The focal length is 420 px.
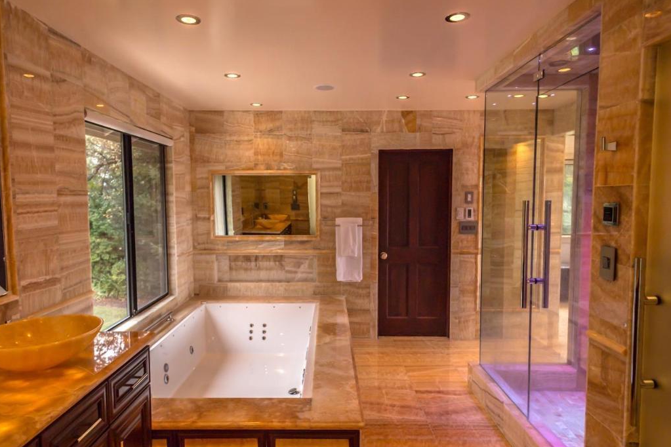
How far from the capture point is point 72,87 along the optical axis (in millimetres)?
2319

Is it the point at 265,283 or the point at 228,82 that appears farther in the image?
the point at 265,283

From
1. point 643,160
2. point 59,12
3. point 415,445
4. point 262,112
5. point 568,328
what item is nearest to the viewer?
point 643,160

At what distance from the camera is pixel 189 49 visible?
8.27ft

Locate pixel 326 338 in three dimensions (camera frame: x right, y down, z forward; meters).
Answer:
(-0.07, 0.90, 3.22)

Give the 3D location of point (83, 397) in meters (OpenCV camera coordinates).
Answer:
(-0.83, 0.58, 1.34)

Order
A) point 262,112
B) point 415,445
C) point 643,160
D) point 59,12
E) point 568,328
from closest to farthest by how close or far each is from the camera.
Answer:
point 643,160 < point 59,12 < point 415,445 < point 568,328 < point 262,112

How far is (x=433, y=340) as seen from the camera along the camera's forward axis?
4502 mm

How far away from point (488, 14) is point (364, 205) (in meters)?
2.53

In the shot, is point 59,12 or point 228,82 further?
point 228,82

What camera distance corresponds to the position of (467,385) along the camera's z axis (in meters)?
3.45

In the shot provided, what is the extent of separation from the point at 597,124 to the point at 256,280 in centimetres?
349

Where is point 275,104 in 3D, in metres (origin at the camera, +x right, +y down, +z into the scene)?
(-0.59, -1.18, 4.10)

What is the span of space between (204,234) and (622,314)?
12.4 feet

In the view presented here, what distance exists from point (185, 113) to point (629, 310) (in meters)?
4.03

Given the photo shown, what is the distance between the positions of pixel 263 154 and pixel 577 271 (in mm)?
3067

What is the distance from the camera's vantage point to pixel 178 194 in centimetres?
405

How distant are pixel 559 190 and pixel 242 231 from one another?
299 cm

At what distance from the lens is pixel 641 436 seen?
64.5 inches

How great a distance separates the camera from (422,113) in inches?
174

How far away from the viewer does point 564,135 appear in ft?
10.1

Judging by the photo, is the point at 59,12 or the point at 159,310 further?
the point at 159,310

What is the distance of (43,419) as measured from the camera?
1148 mm
